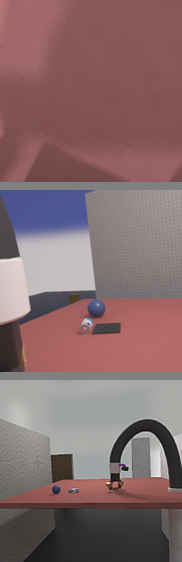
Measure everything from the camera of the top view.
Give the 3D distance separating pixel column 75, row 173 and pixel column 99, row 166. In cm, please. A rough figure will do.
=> around 1 cm
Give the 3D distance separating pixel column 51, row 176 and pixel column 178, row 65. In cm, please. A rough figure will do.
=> around 6 cm
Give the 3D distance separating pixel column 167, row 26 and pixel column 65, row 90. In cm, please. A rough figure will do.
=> around 4 cm
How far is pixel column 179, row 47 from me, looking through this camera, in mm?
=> around 135 mm
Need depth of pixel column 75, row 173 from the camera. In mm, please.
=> around 142 mm
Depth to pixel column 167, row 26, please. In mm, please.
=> around 133 mm
